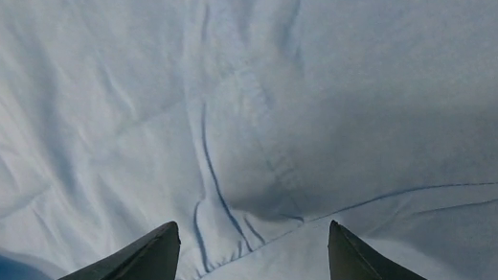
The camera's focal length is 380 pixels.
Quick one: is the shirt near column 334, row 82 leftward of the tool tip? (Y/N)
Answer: N.
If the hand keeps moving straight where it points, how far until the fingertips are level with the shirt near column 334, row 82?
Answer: 0.034 m.
